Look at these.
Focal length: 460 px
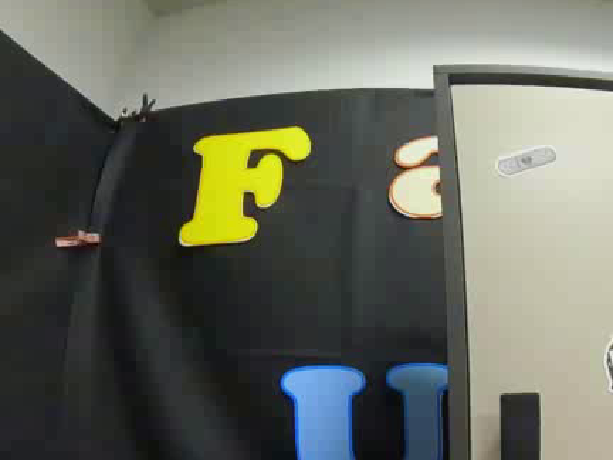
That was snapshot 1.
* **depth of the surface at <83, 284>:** 0.946 meters.
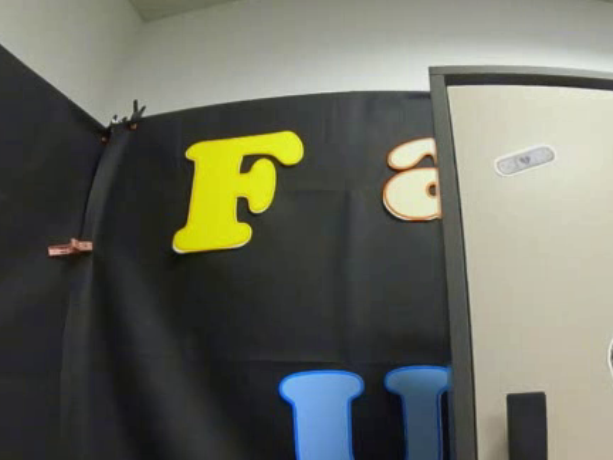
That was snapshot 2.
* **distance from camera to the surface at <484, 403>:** 0.312 meters.
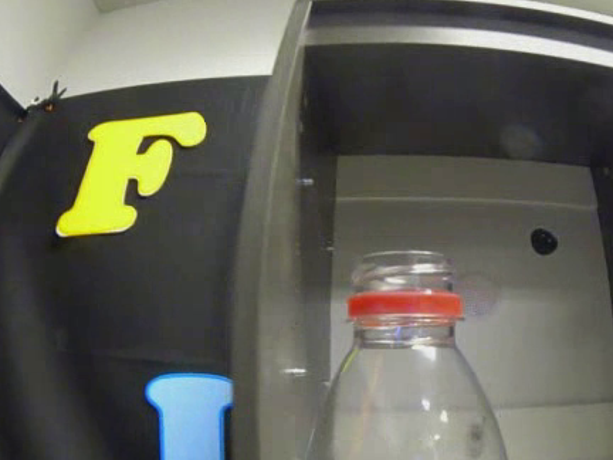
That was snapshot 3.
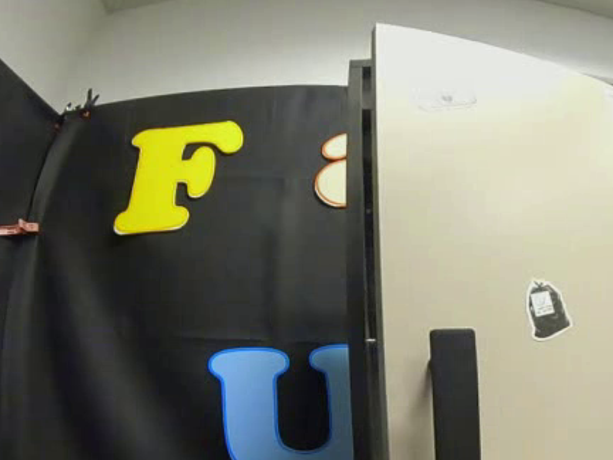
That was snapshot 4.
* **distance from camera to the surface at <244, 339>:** 0.857 meters.
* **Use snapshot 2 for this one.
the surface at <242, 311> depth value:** 0.874 meters.
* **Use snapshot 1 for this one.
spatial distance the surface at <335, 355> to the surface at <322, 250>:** 0.235 meters.
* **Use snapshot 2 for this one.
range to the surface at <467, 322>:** 0.345 meters.
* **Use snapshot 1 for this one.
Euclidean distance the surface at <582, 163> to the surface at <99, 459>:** 1.023 meters.
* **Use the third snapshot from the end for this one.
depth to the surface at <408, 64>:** 1.096 meters.
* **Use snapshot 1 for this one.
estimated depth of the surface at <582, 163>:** 0.369 meters.
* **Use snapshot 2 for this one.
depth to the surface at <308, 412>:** 0.768 meters.
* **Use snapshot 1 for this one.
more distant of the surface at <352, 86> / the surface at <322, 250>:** The surface at <352, 86>.
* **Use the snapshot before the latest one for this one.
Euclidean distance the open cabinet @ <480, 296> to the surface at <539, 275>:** 0.088 meters.
